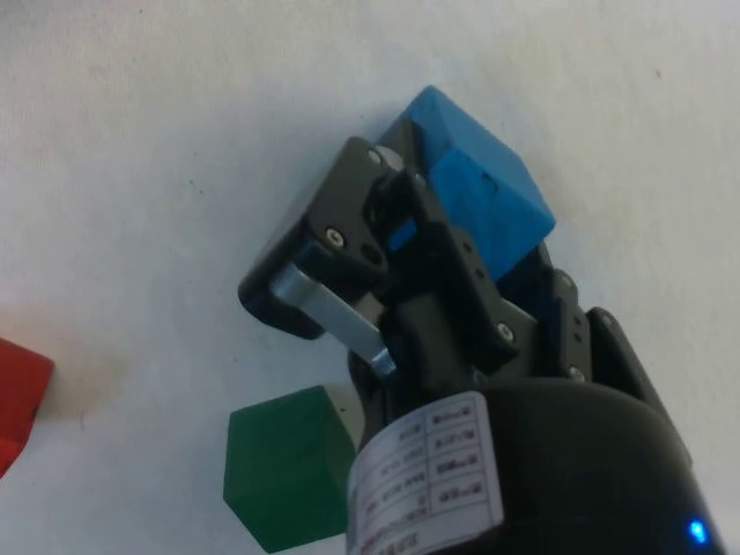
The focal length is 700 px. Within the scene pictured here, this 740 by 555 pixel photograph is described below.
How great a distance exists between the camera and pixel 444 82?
0.249m

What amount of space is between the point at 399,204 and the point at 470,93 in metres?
0.086

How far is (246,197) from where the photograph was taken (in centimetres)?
27.0

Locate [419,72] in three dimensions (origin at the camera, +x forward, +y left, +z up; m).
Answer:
(0.246, -0.016, 0.076)

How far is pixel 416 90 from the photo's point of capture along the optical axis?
0.820 feet

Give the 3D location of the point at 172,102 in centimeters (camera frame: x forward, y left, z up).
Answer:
(24.5, 6.9, 6.5)

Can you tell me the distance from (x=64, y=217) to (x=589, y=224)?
0.684 ft

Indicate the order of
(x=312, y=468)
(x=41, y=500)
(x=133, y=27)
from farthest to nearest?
(x=41, y=500)
(x=312, y=468)
(x=133, y=27)

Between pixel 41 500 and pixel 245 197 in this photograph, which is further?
pixel 41 500

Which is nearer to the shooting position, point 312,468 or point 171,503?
point 312,468

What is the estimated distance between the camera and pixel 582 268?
0.308m

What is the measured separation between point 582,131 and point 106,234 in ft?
0.610

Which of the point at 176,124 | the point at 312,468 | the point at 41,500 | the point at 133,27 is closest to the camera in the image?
the point at 133,27

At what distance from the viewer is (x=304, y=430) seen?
0.320 metres

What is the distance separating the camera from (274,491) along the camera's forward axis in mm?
305

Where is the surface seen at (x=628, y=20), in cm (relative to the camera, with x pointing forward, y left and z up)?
(24.2, -8.7, 9.2)

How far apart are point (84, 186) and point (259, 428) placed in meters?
0.135

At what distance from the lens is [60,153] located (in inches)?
9.93

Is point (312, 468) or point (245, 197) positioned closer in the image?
point (245, 197)

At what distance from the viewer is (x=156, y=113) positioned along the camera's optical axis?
0.809 feet

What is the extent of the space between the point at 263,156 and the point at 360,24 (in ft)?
0.194

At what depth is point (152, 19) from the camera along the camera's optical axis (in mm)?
227

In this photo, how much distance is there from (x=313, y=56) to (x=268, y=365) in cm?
14.7
